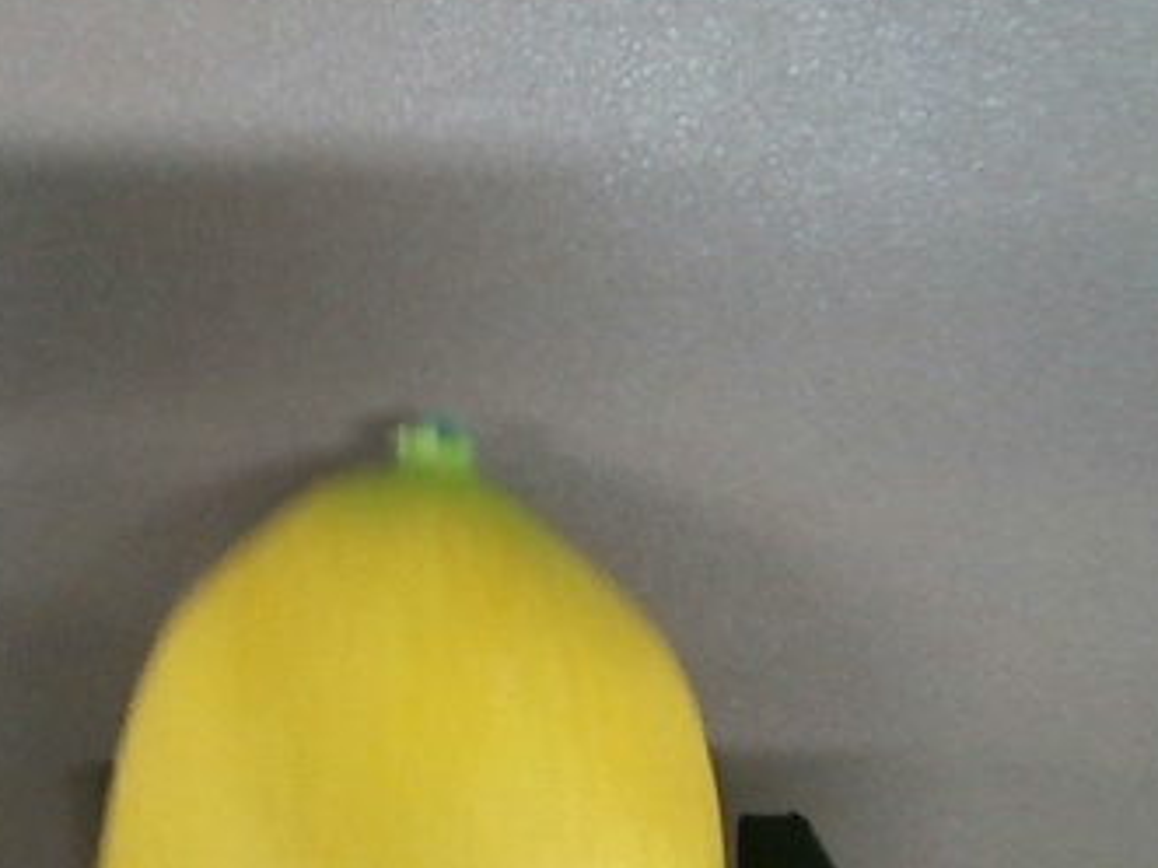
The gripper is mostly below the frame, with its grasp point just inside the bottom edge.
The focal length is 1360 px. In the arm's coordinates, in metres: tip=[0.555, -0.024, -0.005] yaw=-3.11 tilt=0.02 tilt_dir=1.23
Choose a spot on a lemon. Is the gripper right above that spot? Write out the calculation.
Lemon: at (407, 848)
Going straight down, the gripper lands at: (342, 838)
Offset right in the picture ≈ 0.009 m
Offset up in the picture ≈ 0.024 m
Picture right, in the arm's axes = (cos(yaw), sin(yaw)) = (cos(-3.11), sin(-3.11)) = (-1.000, -0.032)
Picture up, in the arm's axes = (-sin(yaw), cos(yaw)) = (0.032, -1.000)
Move = offset right · picture right + offset up · picture up = 0.009 · (-1.000, -0.032) + 0.024 · (0.032, -1.000) = (-0.008, -0.024) m
Target = tip + move = (0.555, -0.024) + (-0.008, -0.024) = (0.547, -0.048) m
Distance to move = √((-0.008)² + (-0.024)²) = 0.025 m
Lined up (within 0.02 m)? 0.025 ≥ 0.02, so no
